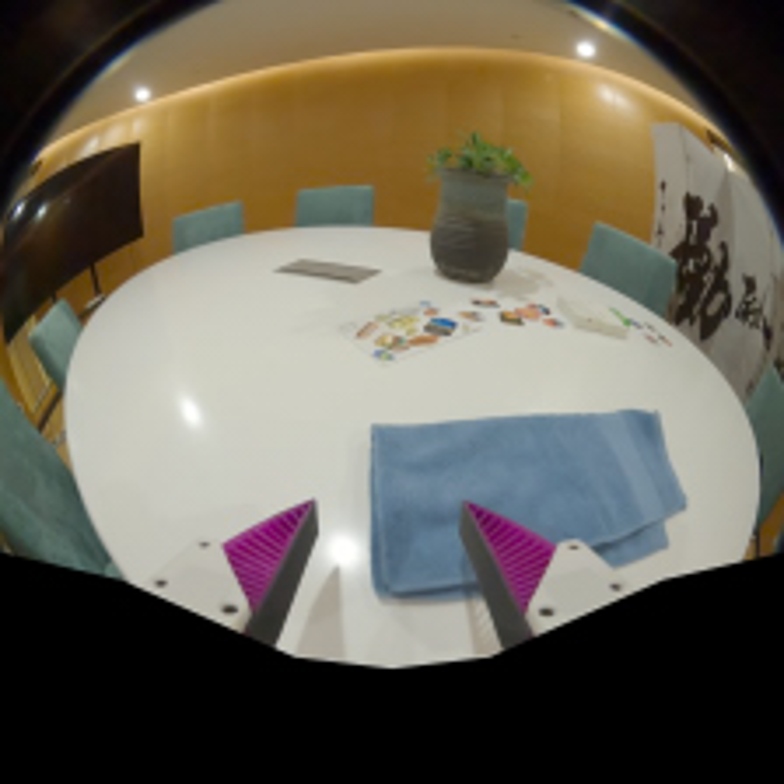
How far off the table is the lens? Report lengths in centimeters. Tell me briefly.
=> It's 24.2 cm up.
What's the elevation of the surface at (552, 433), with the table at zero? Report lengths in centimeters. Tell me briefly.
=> It's 1.6 cm up.
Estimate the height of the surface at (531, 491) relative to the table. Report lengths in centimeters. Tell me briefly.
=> It's 1.7 cm up.
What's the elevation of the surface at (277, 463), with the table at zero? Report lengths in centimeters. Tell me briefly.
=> It's 0.0 cm up.
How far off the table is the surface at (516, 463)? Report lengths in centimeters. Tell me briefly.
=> Its height is 1.7 cm.
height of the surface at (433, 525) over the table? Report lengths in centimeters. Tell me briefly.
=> It's 2.0 cm up.
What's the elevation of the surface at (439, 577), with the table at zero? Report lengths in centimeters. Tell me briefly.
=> It's 1.6 cm up.
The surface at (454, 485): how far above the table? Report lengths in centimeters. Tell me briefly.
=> Its height is 2.1 cm.
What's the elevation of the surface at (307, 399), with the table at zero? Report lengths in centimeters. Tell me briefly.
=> It's 0.0 cm up.
